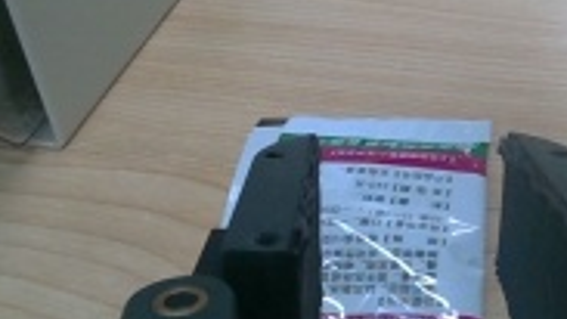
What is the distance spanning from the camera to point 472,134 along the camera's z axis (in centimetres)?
18.8

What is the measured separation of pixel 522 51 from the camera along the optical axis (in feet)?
0.691

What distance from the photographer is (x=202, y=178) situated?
203mm

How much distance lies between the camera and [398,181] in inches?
6.96

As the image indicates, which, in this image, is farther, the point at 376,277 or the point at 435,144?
the point at 435,144

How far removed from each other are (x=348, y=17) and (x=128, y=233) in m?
0.109

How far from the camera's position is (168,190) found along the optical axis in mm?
203

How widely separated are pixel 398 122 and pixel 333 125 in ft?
0.063

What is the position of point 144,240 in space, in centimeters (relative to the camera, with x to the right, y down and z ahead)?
(-3.8, 2.2, 19.2)

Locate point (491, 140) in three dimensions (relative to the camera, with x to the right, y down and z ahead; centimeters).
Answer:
(6.0, -0.5, 18.8)

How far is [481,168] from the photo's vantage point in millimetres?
178

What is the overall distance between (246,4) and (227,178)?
0.089 meters

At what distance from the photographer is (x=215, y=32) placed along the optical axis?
0.254 meters

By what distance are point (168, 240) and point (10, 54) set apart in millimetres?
79

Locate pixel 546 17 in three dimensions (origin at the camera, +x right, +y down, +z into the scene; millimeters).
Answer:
(89, -48, 219)

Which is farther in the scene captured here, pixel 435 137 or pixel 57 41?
pixel 57 41

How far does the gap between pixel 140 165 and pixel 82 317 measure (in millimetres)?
51

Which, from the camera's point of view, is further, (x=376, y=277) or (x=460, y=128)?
(x=460, y=128)

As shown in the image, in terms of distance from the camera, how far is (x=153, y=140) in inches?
8.62

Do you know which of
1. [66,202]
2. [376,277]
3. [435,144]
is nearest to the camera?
[376,277]

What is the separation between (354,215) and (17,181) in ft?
0.367

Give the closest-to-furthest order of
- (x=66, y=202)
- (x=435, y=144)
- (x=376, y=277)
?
(x=376, y=277) < (x=435, y=144) < (x=66, y=202)

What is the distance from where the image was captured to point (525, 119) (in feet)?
0.626
